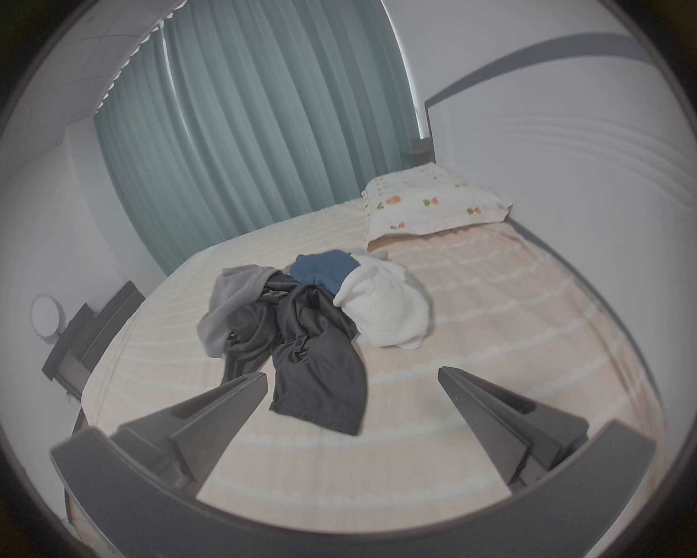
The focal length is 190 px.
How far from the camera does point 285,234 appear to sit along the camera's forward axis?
0.904 meters

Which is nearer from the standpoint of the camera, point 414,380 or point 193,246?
point 414,380

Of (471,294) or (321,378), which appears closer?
(321,378)

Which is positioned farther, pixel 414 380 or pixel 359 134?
pixel 359 134

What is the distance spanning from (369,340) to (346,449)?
15.5 cm

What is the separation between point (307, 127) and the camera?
1069mm

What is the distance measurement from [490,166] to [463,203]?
6.30 inches

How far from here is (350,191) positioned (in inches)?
53.29

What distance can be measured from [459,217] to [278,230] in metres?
0.907

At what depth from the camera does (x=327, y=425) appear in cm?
20.7

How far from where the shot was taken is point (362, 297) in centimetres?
26.9

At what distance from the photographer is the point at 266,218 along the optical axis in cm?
151.2

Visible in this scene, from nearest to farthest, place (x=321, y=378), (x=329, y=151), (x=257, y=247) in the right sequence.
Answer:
1. (x=321, y=378)
2. (x=257, y=247)
3. (x=329, y=151)

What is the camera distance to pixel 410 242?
500mm

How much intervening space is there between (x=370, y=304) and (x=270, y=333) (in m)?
0.194

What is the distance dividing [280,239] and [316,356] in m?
0.708

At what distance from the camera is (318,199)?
139.8 cm

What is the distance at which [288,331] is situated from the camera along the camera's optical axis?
1.055 ft

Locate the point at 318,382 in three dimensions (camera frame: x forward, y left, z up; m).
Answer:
(0.253, 0.043, -0.151)

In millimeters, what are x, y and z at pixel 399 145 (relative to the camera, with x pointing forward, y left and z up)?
(1157, -376, 968)

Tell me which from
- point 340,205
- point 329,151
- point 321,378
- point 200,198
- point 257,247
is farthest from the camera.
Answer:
point 200,198

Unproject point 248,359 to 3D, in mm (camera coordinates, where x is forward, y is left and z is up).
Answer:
(316, 190, -152)

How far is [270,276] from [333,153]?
47.49 inches
